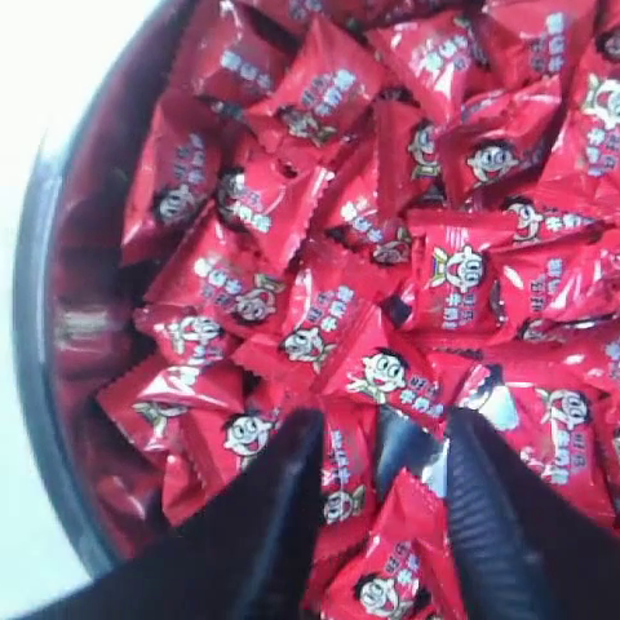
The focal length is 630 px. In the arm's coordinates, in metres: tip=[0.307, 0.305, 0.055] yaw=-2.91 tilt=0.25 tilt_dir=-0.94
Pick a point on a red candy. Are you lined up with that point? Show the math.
Red candy: at (175, 181)
Going straight down, the gripper lands at: (400, 383)
Offset right in the image ≈ -0.058 m
Offset up in the image ≈ 0.051 m
Image right, in the arm's axes = (cos(yaw), sin(yaw)) = (cos(-2.91), sin(-2.91)) = (-0.973, -0.230)
Image up, in the arm's axes = (-sin(yaw), cos(yaw)) = (0.230, -0.973)
Move = offset right × image right + offset up × image up = -0.058 × (-0.973, -0.230) + 0.051 × (0.230, -0.973) = (0.068, -0.036) m
New position = tip + move = (0.307, 0.305) + (0.068, -0.036) = (0.375, 0.269) m
Distance to move = √(0.068² + (-0.036)²) = 0.077 m
Lined up (within 0.02 m)? 0.077 ≥ 0.02, so no
